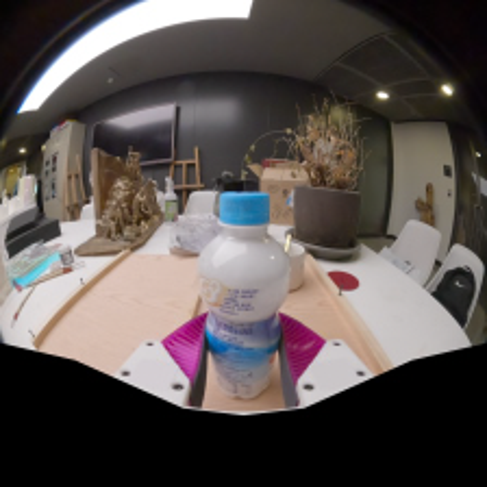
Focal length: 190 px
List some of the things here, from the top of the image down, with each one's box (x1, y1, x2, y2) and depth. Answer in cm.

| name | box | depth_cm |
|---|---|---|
| black television | [91, 104, 176, 165] | 205.3 |
| cardboard box | [261, 167, 309, 226] | 84.7 |
| clear spray bottle | [165, 176, 178, 222] | 83.2 |
| dark plant pot | [294, 187, 361, 248] | 50.5 |
| white chair | [185, 191, 217, 215] | 187.2 |
| white chair | [80, 198, 93, 220] | 144.5 |
| white cup | [289, 244, 307, 291] | 40.1 |
| wooden tray | [35, 252, 391, 411] | 31.9 |
| red round coaster | [328, 272, 359, 291] | 40.3 |

